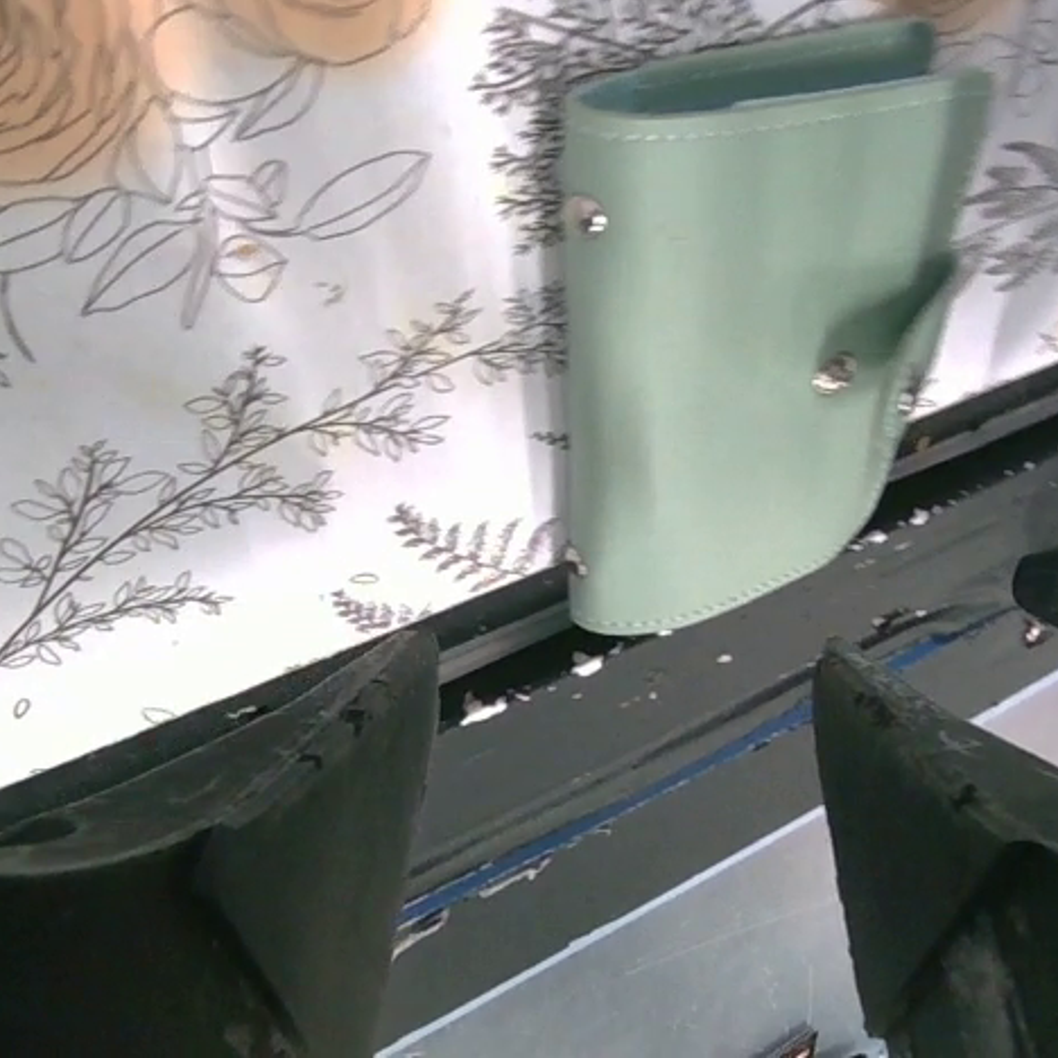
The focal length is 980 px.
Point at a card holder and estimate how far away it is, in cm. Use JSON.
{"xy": [769, 159], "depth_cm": 14.6}
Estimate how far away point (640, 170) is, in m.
0.138
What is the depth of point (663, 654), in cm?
23.8
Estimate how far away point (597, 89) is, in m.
0.141
